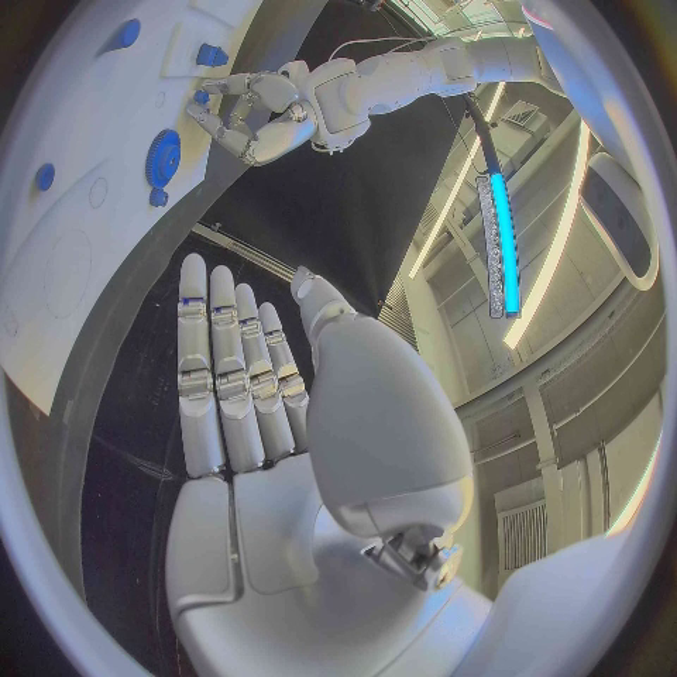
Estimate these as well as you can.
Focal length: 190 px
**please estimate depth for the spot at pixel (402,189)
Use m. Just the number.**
0.853

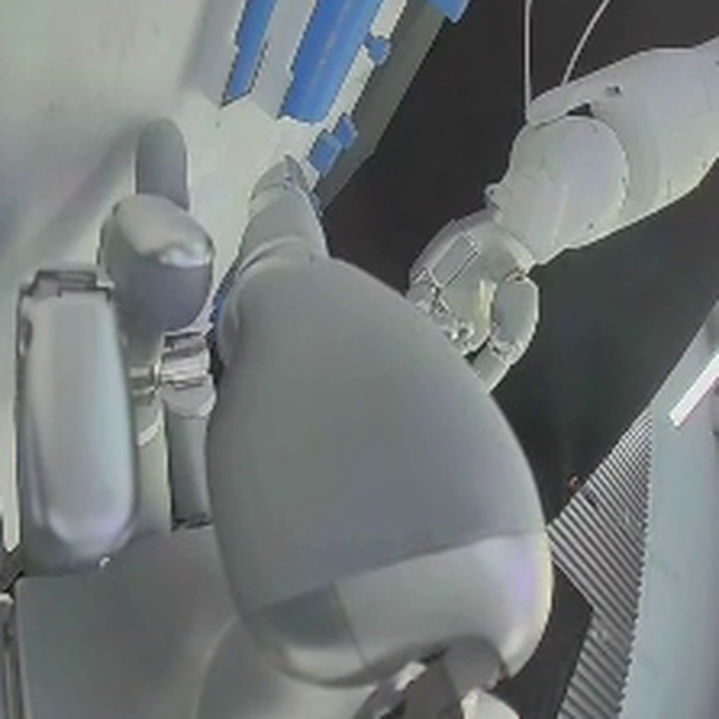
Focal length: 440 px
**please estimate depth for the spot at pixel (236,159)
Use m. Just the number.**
0.192

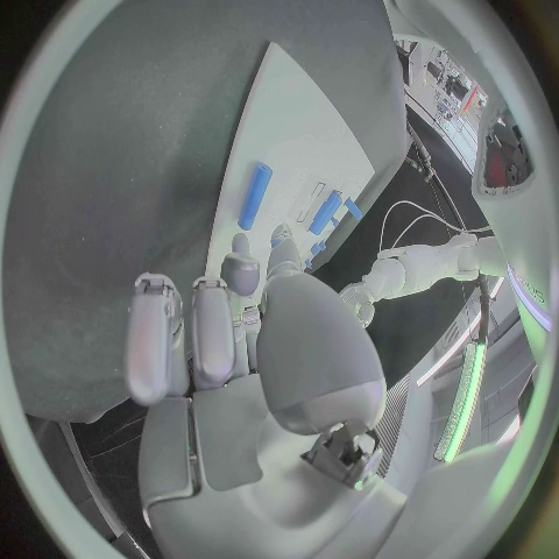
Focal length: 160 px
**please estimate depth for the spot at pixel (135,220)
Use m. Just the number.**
0.079

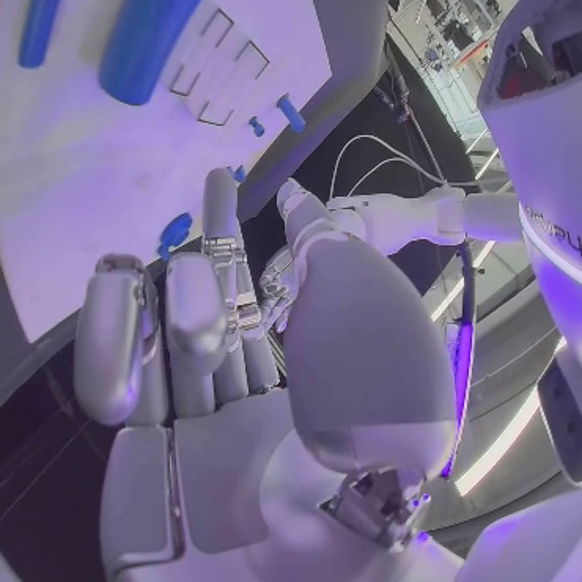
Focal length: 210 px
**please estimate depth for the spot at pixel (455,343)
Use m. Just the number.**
0.533

